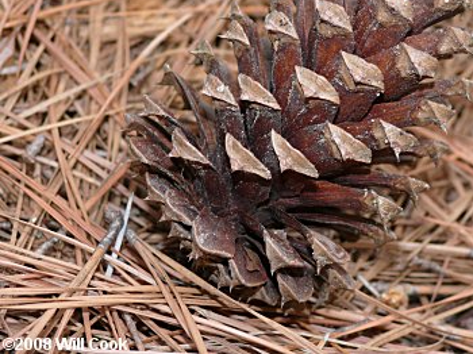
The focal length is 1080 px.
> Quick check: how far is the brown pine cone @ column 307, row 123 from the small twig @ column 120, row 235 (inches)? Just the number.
2.0
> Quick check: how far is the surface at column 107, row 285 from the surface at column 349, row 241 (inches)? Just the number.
2.6
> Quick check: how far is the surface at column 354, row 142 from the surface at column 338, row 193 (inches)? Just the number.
0.6
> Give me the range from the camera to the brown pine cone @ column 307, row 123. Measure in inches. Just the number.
9.5
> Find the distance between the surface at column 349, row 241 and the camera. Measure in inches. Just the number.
10.8
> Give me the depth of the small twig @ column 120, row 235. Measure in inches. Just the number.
9.9
